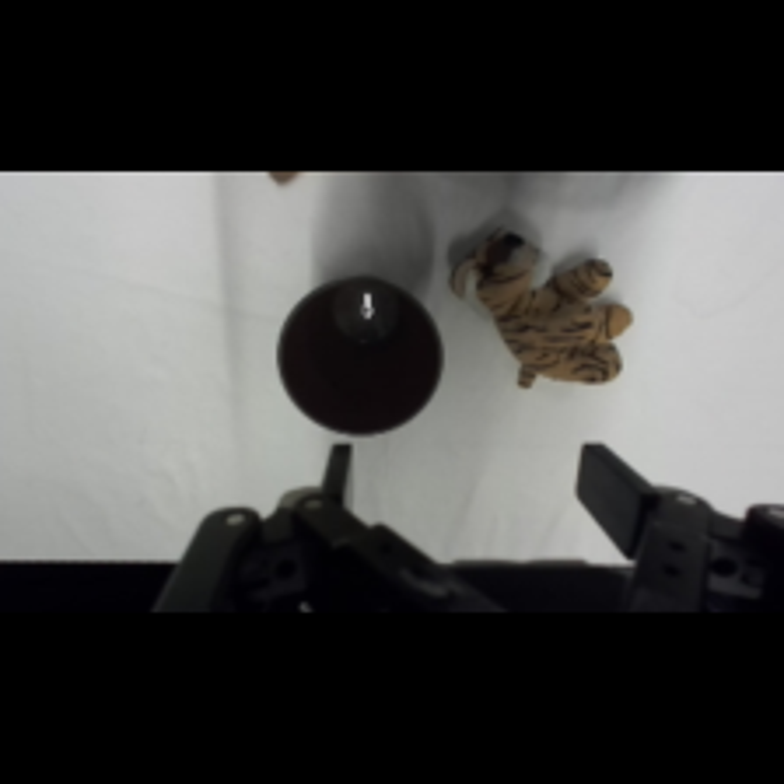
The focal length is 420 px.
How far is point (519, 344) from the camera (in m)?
0.326
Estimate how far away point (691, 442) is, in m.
0.413
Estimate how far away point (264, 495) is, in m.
0.428
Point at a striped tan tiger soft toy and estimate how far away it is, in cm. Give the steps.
Pixel: (558, 334)
Endpoints: (501, 233), (603, 380)
Apparent span = sqrt((603 - 501)**2 + (380 - 233)**2) = 179 px
Physical span ~ 12.8 cm
Depth = focal length * physical span / apparent span = 420 * 12.8 / 179 = 30.0 cm
